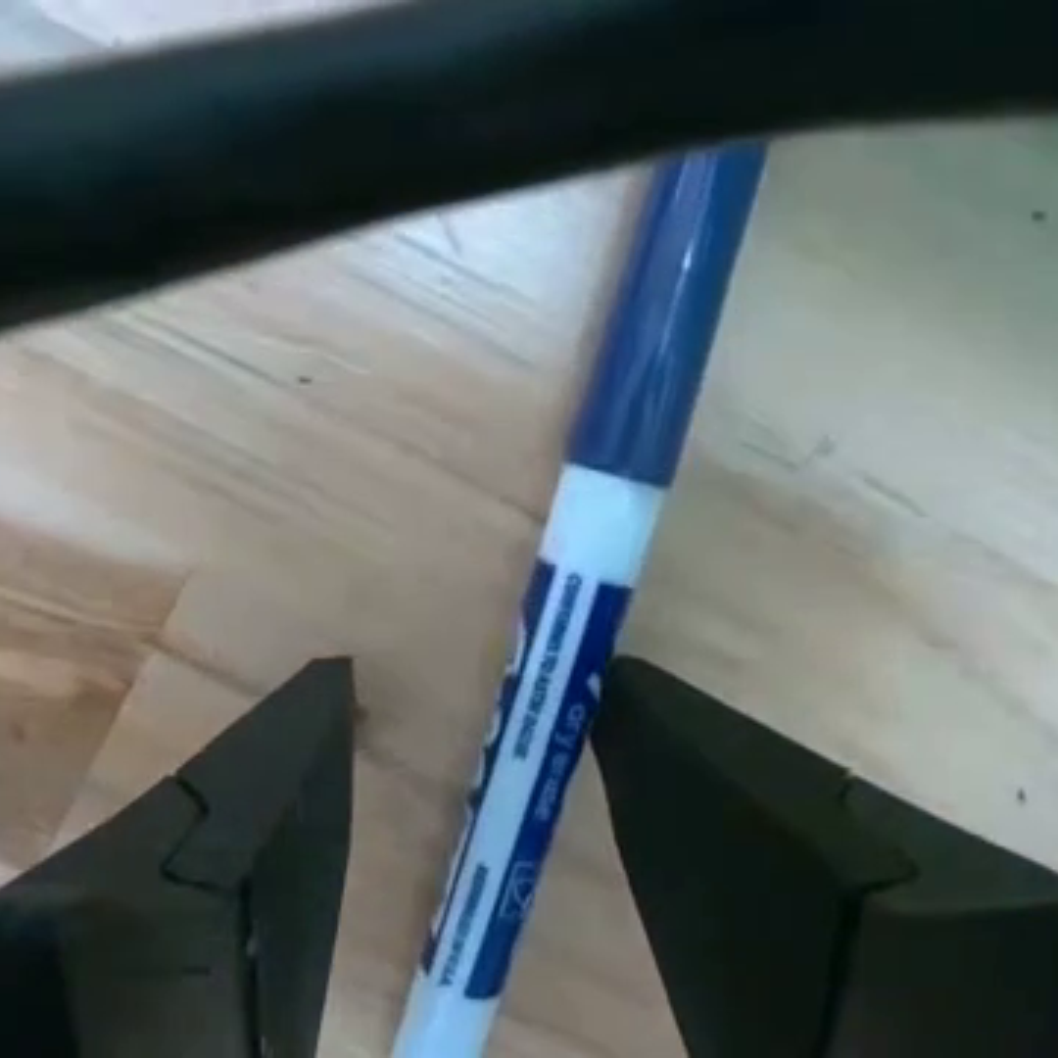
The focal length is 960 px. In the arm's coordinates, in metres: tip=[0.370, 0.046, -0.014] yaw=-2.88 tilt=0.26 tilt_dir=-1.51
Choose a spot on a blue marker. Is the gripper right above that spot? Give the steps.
Blue marker: at (650, 365)
Where the gripper would land: (488, 704)
Error right in the image ≈ 0.014 m
Error up in the image ≈ 0.038 m
Image right, in the arm's axes = (cos(yaw), sin(yaw)) = (cos(-2.88), sin(-2.88)) = (-0.966, -0.259)
Image up, in the arm's axes = (-sin(yaw), cos(yaw)) = (0.259, -0.966)
Move = error right × image right + error up × image up = 0.014 × (-0.966, -0.259) + 0.038 × (0.259, -0.966) = (-0.004, -0.040) m
Goal = tip + move = (0.370, 0.046) + (-0.004, -0.040) = (0.366, 0.006) m
Length of the move = √((-0.004)² + (-0.040)²) = 0.040 m
Lined up (within 0.02 m)? 0.040 ≥ 0.02, so no
